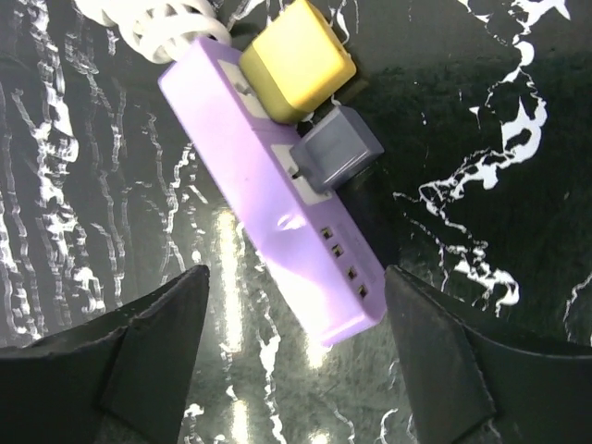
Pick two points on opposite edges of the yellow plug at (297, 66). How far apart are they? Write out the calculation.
Actual span ~ 4.3 cm
Opposite edges: (267, 28), (323, 100)
Span in the image = sqrt((323 - 267)**2 + (100 - 28)**2) = 91 px
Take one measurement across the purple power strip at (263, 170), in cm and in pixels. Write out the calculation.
Actual span ~ 14.9 cm
Opposite edges: (189, 49), (362, 330)
Span in the image = sqrt((362 - 189)**2 + (330 - 49)**2) = 330 px
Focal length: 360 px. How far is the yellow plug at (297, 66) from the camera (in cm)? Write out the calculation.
Depth = focal length * actual span / span in the image = 360 * 4.3 / 91 = 17.0 cm
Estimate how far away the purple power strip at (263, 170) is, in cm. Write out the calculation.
Depth = focal length * actual span / span in the image = 360 * 14.9 / 330 = 16.3 cm
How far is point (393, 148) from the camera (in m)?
0.184
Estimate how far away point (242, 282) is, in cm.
24.3
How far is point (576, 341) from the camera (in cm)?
16.4
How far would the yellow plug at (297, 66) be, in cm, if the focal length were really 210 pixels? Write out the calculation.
Depth = focal length * actual span / span in the image = 210 * 4.3 / 91 = 9.9 cm
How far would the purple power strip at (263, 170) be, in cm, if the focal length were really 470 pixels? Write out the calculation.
Depth = focal length * actual span / span in the image = 470 * 14.9 / 330 = 21.2 cm
